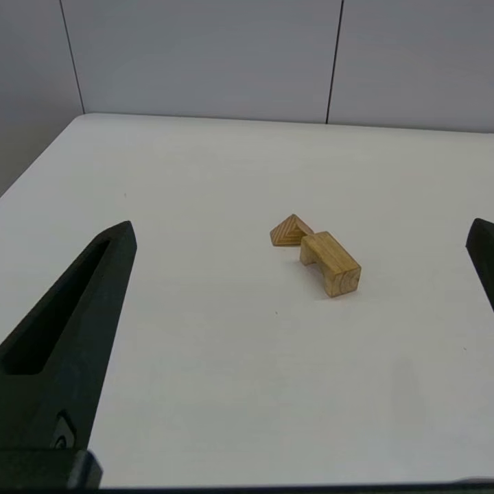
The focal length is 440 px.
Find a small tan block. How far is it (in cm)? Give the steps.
Pixel: (322, 251)
Endpoints: (307, 235), (352, 291)
Size in pixels = sqrt((352 - 307)^2 + (291 - 235)^2) = 72 px
Actual size ≈ 6.8 cm
Depth = focal length * actual size / size in pixels = 440 * 6.8 / 72 = 41.6 cm
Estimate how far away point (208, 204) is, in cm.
51.8
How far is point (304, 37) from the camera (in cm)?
64.3
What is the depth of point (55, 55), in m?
0.66
